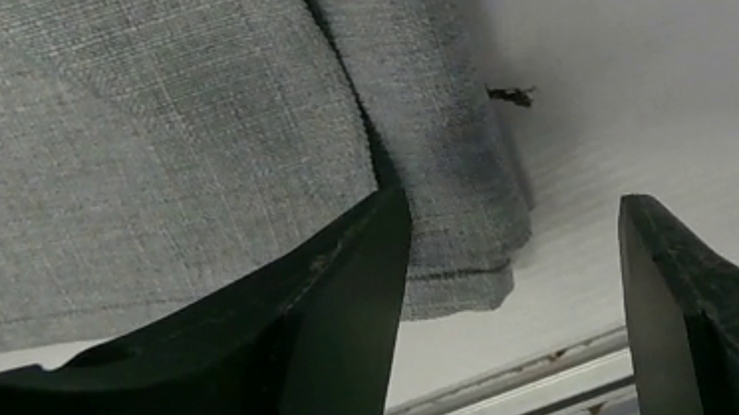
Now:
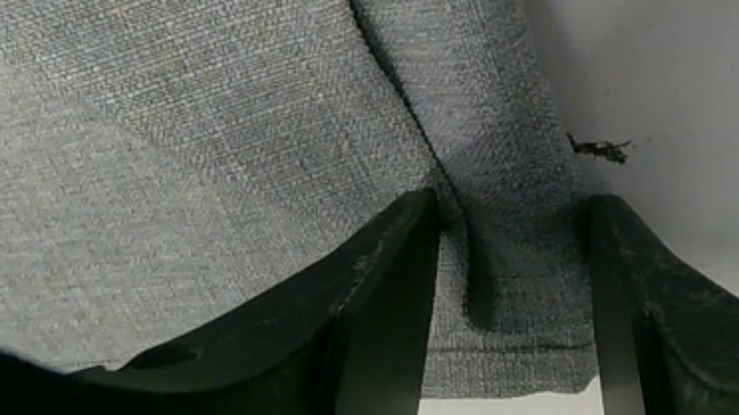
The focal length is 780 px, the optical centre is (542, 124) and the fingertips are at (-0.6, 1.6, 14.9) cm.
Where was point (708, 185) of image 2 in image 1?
[599, 123]
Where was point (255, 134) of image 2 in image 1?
[194, 85]
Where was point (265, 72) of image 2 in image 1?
[205, 27]
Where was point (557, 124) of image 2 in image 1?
[476, 68]
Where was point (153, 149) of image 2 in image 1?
[91, 101]
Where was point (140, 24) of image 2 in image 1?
out of view
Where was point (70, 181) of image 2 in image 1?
out of view
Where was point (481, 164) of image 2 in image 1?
[412, 106]
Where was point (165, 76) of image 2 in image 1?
[109, 30]
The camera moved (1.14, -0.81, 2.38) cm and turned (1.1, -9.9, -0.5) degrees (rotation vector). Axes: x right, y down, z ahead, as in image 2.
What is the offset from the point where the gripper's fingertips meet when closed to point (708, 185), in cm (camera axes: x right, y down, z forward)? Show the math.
In image 1: (599, 123)
Lens distortion: small
With the camera's turn undone = (599, 123) rotated by (-1.1, 9.9, 0.5) degrees = (738, 139)
Shift in y = 139 − 185 = -46 px
Pixels from centre = 139 − 124 = 15 px
Depth = (focal length × move down − pixels from centre × move ahead) ÷ shift = (780 × (-0.81) − 15 × 2.38) ÷ (-46) = (-631.8 − 35.7) ÷ (-46) = -667.5 ÷ (-46) = 14.5 cm
Right of the camera = (x − centre x) × depth ÷ focal length = (708 − 542) × 14.5 ÷ 780 = 3.1 cm
Down from the camera = (y − centre y) × depth ÷ focal length = (185 − 124) × 14.5 ÷ 780 = 1.1 cm
From the fingertips = (right, down, depth) − fingertips = (3.1, 1.1, 14.5) − (-0.6, 1.6, 14.9) = (3.7, -0.5, -0.4) cm
Between the fingers? maybe
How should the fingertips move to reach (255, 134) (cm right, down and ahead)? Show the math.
In image 1: (194, 85)
Lens distortion: small
With the camera's turn undone = (194, 85) rotated by (-1.1, 9.9, 0.5) degrees = (346, 100)
Shift in x = 346 − 255 = 91 px
Pixels from centre = 346 − 542 = -196 px
Depth = (focal length × move right − pixels from centre × move ahead) ÷ shift = (780 × 1.14 − (-196) × 2.38) ÷ 91 = (889.2 − (-466.48)) ÷ 91 = 1355.68 ÷ 91 = 14.9 cm
Right of the camera = (x − centre x) × depth ÷ focal length = (255 − 542) × 14.9 ÷ 780 = -5.5 cm
Down from the camera = (y − centre y) × depth ÷ focal length = (134 − 124) × 14.9 ÷ 780 = 0.2 cm
From the fingertips = (right, down, depth) − fingertips = (-5.5, 0.2, 14.9) − (-0.6, 1.6, 14.9) = (-4.9, -1.4, 0.0) cm
Between the fingers? maybe
